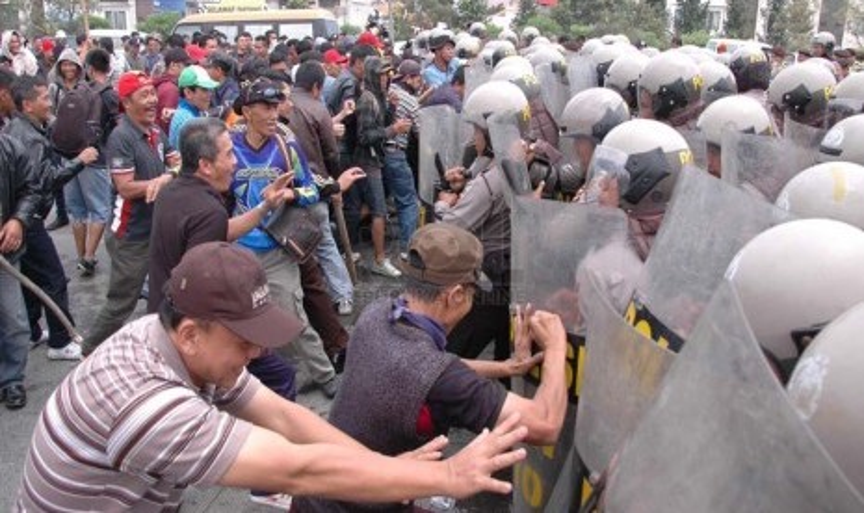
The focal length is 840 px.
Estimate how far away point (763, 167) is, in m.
3.389
